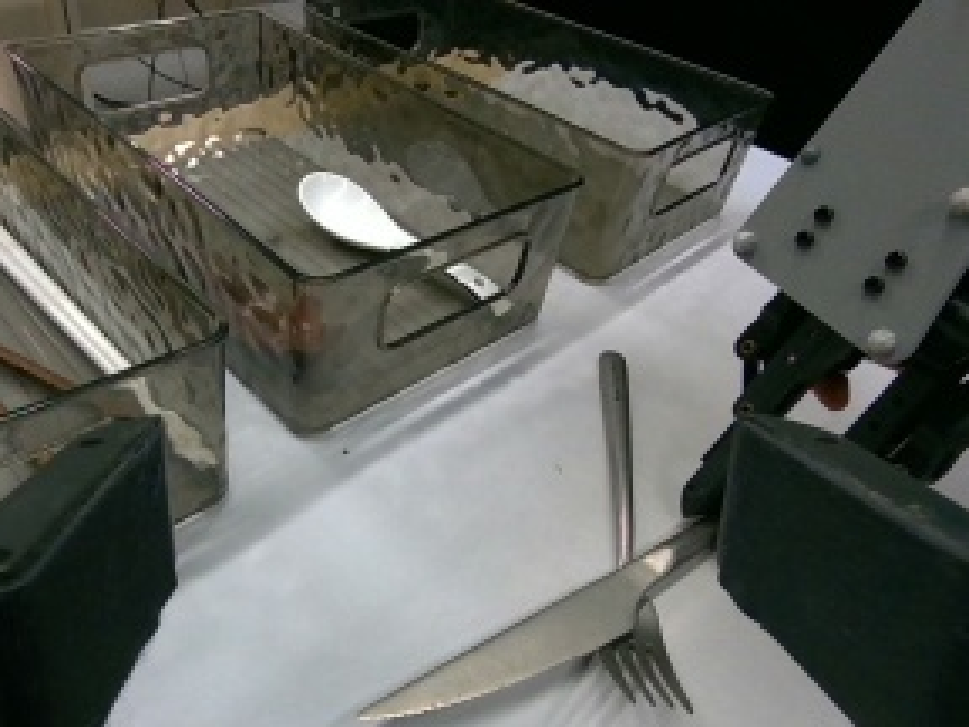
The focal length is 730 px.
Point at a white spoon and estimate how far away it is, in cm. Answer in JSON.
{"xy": [344, 210], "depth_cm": 39.1}
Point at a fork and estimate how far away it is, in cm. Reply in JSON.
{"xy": [634, 661], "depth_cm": 23.4}
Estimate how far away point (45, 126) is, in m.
0.37
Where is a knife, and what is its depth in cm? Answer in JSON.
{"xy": [590, 614], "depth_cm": 24.2}
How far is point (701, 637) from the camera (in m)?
0.25
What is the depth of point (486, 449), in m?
0.30
